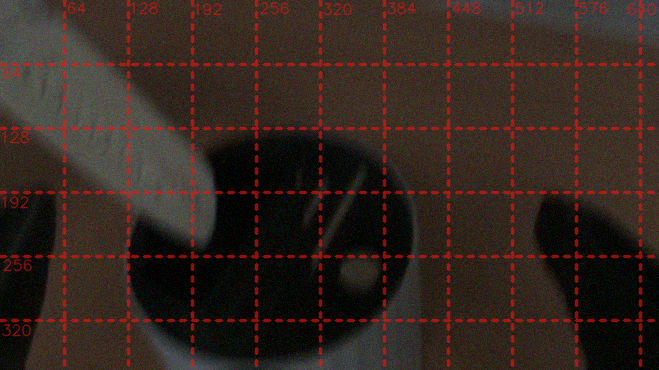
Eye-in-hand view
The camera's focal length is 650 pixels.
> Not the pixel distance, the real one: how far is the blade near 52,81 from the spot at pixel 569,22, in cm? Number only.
60.4
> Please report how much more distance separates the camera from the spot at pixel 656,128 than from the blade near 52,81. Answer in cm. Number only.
37.9
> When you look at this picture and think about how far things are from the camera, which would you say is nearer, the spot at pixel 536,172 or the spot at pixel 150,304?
spot at pixel 150,304
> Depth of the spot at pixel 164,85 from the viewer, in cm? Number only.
74.5
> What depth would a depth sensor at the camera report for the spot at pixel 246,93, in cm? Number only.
71.4
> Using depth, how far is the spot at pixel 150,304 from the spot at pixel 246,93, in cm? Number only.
44.9
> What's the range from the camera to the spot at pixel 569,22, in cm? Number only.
70.5
